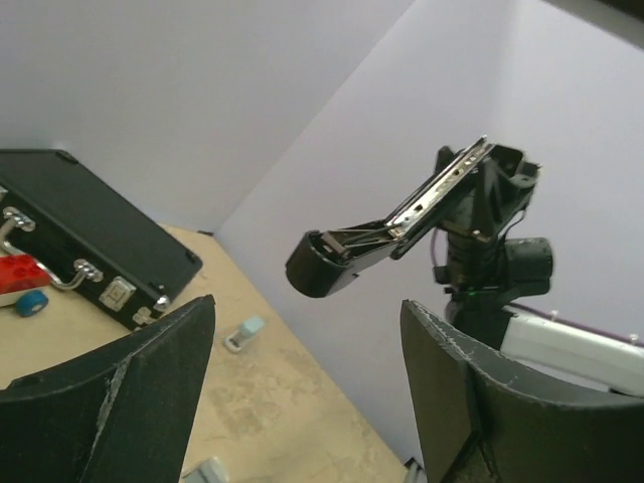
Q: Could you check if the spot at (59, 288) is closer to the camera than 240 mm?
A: No.
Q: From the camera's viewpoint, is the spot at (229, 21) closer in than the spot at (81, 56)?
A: No.
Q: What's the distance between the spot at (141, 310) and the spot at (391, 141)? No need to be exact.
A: 686 mm.
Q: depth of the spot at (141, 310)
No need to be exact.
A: 494 mm.
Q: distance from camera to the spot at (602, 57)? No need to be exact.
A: 798 mm.
